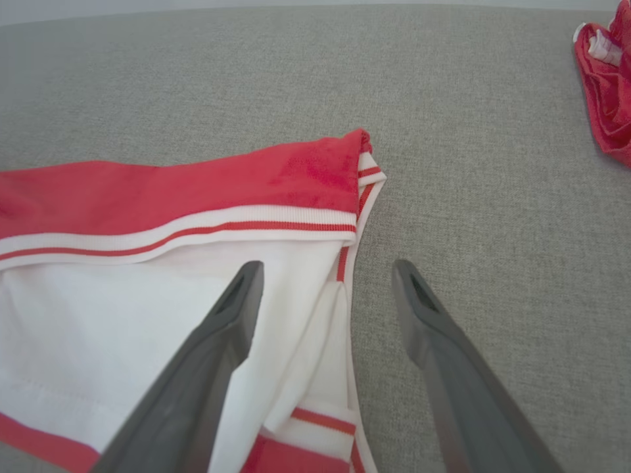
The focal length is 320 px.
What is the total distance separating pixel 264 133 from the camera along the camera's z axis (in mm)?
197

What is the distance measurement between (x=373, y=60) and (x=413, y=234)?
0.143m

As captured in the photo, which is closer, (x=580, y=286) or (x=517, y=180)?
(x=580, y=286)

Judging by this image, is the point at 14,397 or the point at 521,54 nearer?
the point at 14,397

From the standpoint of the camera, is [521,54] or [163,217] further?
[521,54]

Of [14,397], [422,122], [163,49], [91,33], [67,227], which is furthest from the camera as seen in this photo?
[91,33]

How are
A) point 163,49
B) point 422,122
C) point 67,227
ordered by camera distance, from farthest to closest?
point 163,49, point 422,122, point 67,227

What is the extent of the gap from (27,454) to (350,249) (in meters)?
0.170

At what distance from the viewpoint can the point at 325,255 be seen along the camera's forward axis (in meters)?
0.135

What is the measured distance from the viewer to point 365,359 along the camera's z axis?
0.133 m

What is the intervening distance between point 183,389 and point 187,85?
0.231m

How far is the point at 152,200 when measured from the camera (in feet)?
0.566

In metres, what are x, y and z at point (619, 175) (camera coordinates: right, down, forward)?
(0.157, -0.031, 0.151)

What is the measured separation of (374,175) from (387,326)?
74mm

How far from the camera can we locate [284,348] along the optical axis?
12.1cm

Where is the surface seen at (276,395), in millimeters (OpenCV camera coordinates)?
(-14, 57, 116)

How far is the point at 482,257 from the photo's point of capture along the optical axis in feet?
0.465

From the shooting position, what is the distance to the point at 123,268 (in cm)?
13.8

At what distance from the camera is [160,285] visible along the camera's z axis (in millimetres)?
135

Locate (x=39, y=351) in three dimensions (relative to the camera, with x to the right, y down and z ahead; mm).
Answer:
(-107, 45, 127)

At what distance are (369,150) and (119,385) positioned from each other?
14.8 cm

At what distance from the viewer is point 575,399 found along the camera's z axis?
0.114 metres

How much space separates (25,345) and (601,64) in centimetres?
33.5
